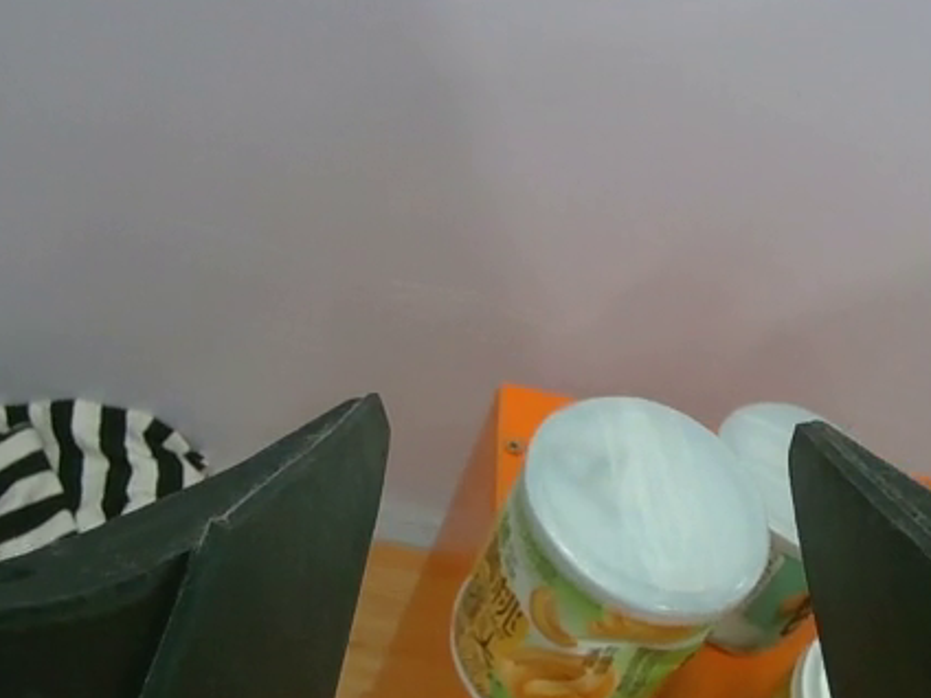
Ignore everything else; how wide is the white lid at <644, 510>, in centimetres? 7.4
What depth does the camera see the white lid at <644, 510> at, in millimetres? 238
